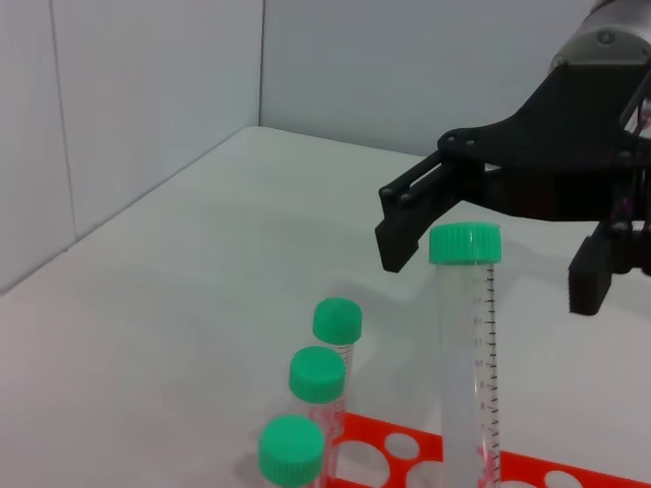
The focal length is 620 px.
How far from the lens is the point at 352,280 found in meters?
0.511

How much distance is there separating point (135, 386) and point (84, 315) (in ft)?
0.277

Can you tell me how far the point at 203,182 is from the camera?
0.645 m

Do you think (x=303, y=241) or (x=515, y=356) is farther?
(x=303, y=241)

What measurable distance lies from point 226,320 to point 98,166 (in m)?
0.186

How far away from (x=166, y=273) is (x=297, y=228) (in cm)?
14.0

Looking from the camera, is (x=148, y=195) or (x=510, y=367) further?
(x=148, y=195)

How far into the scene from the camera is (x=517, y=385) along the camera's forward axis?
417 millimetres

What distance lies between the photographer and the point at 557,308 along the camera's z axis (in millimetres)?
506

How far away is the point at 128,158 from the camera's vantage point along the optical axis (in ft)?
1.844

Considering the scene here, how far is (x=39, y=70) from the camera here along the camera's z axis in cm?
43.2

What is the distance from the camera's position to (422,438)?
0.292 m

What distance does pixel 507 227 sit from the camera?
629 mm

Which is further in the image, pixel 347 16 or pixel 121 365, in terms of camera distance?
pixel 347 16

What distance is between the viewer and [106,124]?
0.520 metres

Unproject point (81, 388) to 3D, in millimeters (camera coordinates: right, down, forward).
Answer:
(-141, 85, 373)

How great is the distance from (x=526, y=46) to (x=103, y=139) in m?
0.475

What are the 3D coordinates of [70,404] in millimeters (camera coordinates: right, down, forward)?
(-143, 91, 362)

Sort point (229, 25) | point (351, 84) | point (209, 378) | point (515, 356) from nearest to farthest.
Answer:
1. point (209, 378)
2. point (515, 356)
3. point (229, 25)
4. point (351, 84)

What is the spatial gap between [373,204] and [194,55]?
23.8 centimetres

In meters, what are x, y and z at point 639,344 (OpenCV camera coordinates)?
(0.243, 0.074, 0.474)

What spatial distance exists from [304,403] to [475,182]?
0.400 ft

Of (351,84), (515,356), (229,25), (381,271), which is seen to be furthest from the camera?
(351,84)
